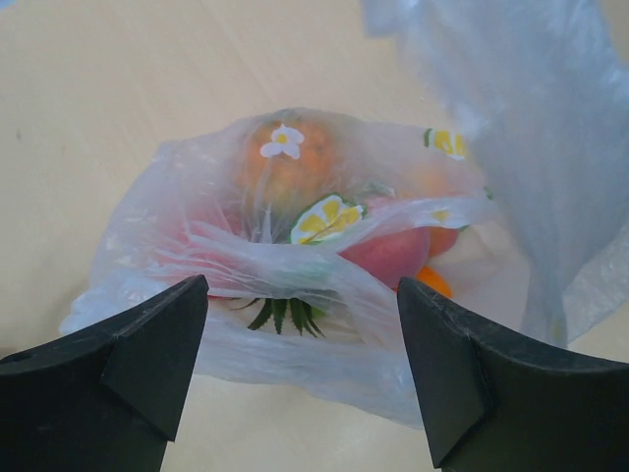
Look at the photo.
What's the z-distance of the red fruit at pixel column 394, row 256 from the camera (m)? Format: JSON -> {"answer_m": 0.326}
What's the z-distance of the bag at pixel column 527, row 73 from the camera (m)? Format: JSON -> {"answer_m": 0.414}
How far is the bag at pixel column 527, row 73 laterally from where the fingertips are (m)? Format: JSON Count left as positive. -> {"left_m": -0.235}
